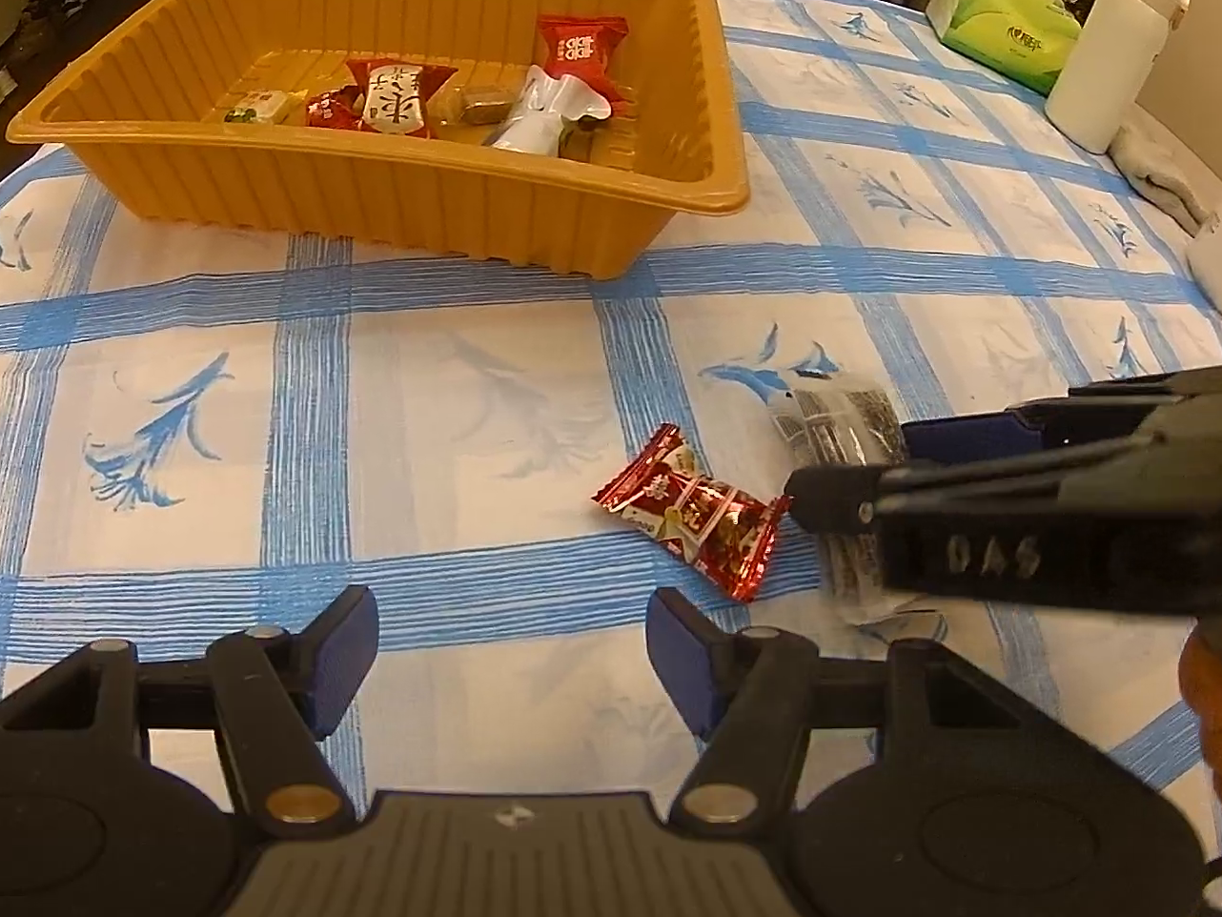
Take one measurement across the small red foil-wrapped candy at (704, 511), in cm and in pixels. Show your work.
Real size ≈ 4.9 cm
Endpoints: (633, 461), (768, 556)
Size in the image = √((768 − 633)² + (556 − 461)²) = 165 px
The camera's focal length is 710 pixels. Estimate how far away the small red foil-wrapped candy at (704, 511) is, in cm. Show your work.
Depth = focal length × real size ÷ size in the image = 710 × 4.9 ÷ 165 = 21.1 cm
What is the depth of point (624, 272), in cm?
25.9
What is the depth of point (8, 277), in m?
0.252
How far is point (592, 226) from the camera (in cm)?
22.8
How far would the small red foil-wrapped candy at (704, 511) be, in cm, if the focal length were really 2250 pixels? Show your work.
Depth = focal length × real size ÷ size in the image = 2250 × 4.9 ÷ 165 = 66.8 cm
